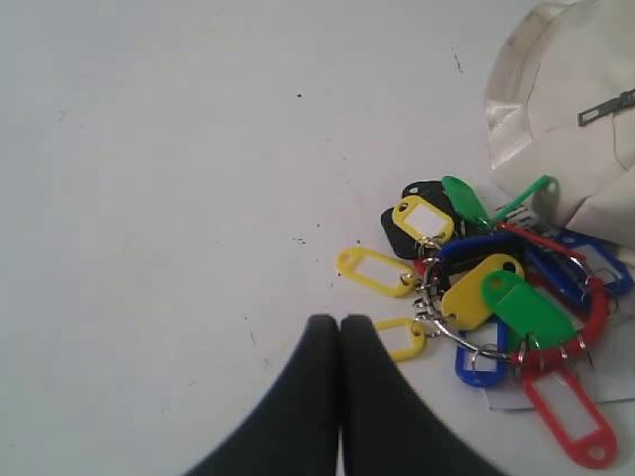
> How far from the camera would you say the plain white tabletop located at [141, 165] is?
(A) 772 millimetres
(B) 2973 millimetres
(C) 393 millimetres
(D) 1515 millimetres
C
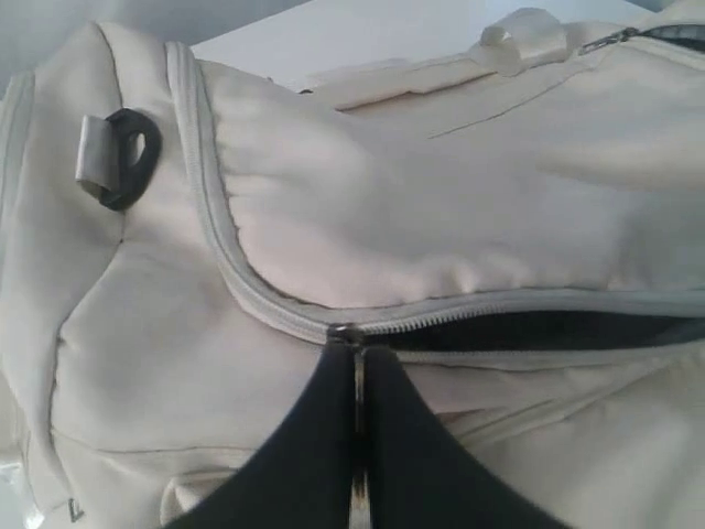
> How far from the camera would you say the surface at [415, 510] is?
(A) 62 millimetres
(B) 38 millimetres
A
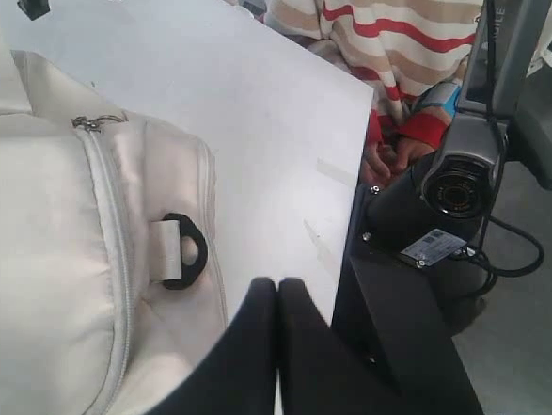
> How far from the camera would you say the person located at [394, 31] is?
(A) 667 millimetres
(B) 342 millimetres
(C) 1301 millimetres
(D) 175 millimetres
A
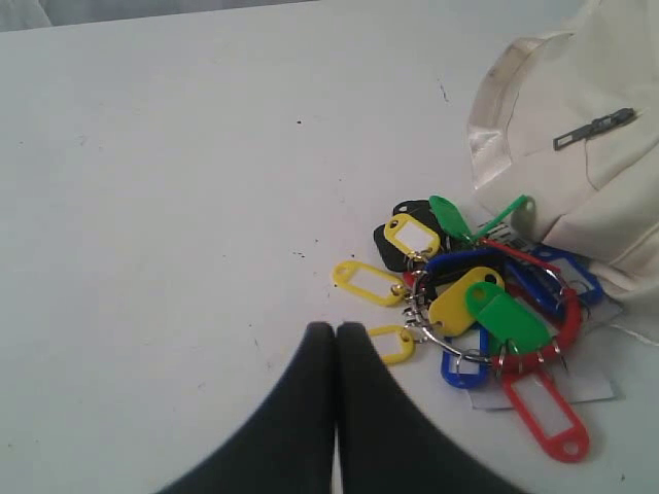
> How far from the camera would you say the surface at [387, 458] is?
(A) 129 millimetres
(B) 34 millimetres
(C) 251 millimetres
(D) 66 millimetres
D
